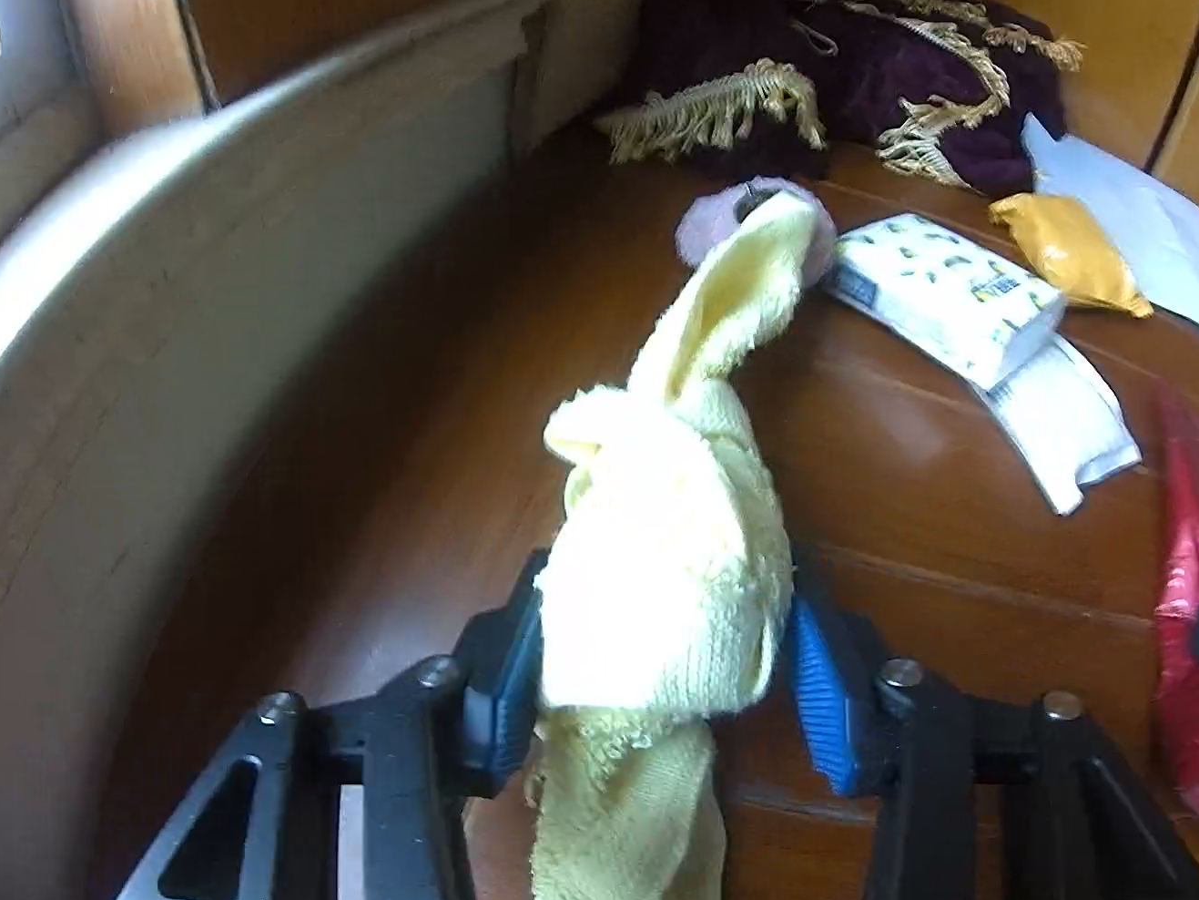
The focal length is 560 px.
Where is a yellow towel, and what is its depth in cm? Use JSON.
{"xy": [669, 552], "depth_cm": 9.0}
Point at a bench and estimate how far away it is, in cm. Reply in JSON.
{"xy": [925, 480], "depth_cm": 15.2}
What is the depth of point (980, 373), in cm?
15.3
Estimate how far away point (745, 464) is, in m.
0.110
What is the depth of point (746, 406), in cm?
16.3
